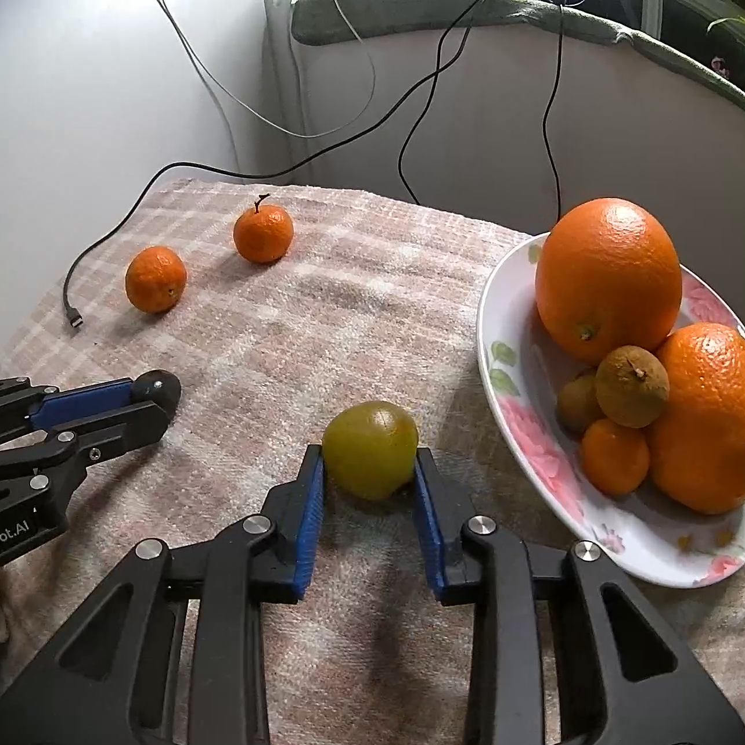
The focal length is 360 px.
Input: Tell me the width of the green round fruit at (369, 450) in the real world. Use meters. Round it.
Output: roughly 0.03 meters
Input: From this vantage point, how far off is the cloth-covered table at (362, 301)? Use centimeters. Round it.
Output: roughly 18 centimeters
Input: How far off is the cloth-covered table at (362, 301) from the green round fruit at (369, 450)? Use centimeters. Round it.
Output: roughly 9 centimeters
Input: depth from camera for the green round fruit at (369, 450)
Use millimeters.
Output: roughly 106 millimeters
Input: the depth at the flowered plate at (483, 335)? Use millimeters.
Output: roughly 121 millimeters
